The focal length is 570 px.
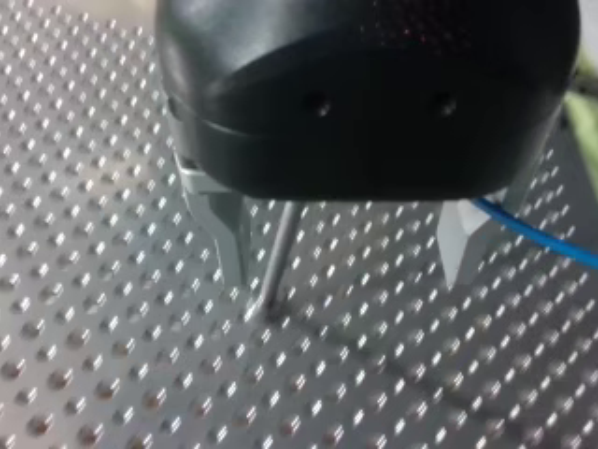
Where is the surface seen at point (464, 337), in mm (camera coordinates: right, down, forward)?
(89, 61, 303)

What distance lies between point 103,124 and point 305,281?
0.161 meters

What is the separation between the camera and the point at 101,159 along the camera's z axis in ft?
1.091

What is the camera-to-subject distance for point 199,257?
0.984 feet

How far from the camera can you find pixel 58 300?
0.267 meters

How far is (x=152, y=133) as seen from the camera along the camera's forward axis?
0.356 metres

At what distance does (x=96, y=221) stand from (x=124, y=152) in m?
0.056

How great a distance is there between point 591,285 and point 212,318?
0.771ft

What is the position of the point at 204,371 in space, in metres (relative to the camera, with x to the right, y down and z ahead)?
(-0.043, 0.068, 0.260)

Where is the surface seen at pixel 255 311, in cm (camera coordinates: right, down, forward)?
(-2.2, 4.4, 28.5)

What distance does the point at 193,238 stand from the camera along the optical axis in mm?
308

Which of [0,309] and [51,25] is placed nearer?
[0,309]

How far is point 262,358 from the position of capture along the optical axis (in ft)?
0.885

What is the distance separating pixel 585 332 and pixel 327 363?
0.158 m

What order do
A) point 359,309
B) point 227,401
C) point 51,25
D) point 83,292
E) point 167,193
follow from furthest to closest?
point 51,25 > point 167,193 > point 359,309 > point 83,292 > point 227,401

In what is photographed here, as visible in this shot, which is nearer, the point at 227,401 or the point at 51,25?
the point at 227,401

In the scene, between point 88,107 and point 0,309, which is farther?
point 88,107

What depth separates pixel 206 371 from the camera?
260 mm

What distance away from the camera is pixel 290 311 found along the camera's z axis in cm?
29.0

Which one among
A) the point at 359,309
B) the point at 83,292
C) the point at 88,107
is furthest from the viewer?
the point at 88,107

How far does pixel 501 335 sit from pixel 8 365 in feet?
0.800

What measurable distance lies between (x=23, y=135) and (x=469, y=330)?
275mm

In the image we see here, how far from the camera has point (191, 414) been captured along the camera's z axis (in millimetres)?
246
